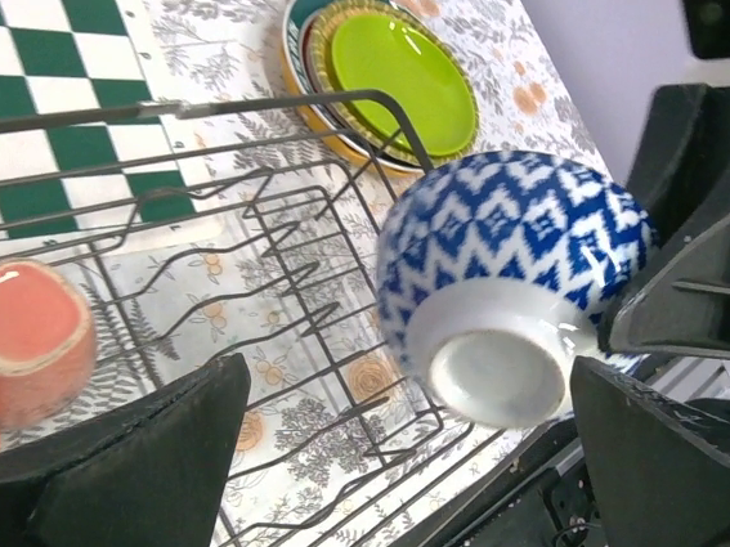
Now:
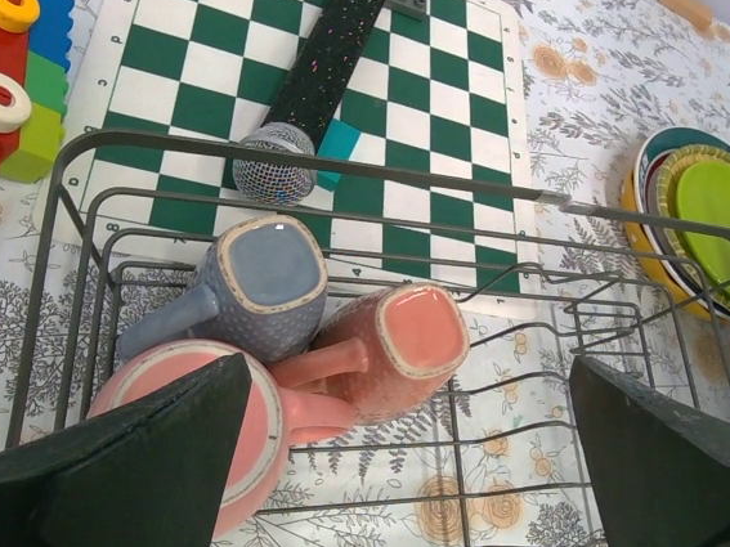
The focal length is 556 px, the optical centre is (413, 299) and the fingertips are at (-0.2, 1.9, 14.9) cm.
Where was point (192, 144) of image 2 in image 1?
out of view
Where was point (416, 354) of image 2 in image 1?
[21, 347]
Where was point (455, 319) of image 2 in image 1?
[61, 290]
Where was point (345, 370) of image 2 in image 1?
out of view
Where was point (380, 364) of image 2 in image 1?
out of view
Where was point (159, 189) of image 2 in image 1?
out of view
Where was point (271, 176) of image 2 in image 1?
out of view
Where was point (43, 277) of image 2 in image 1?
out of view
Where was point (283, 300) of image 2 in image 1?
out of view
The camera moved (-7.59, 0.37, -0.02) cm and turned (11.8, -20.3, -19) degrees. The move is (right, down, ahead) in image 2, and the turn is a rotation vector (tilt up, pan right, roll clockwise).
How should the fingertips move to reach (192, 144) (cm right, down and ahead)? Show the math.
In image 1: out of view, so can't triangulate
Depth by eye ≈ 23.6 cm
Right of the camera = (x - centre x) × depth / focal length = (192 - 413) × 23.6 / 556 = -9.4 cm
Down from the camera = (y - centre y) × depth / focal length = (144 - 299) × 23.6 / 556 = -6.6 cm
Offset = (right, down, depth) - fingertips = (-9.4, -6.6, 23.6) - (-0.2, 1.9, 14.9) = (-9.2, -8.5, 8.7) cm
Between the fingers? no
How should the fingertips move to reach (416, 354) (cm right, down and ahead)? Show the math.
In image 1: (21, 347)
Lens distortion: small
With the camera's turn undone = (21, 347) rotated by (-11.8, 20.3, 19) degrees = (247, 364)
Shift in x = 247 - 416 = -169 px
Pixels from centre = 247 - 413 = -166 px
Depth = (focal length × move right - pixels from centre × move ahead) / shift = (556 × (-7.59) - (-166) × (-0.02)) / (-169) = (-4220.04 - 3.32) / (-169) = -4223.36 / (-169) = 25.0 cm
Right of the camera = (x - centre x) × depth / focal length = (416 - 413) × 25.0 / 556 = 0.1 cm
Down from the camera = (y - centre y) × depth / focal length = (354 - 299) × 25.0 / 556 = 2.5 cm
Offset = (right, down, depth) - fingertips = (0.1, 2.5, 25.0) - (-0.2, 1.9, 14.9) = (0.3, 0.6, 10.1) cm
Between the fingers? no
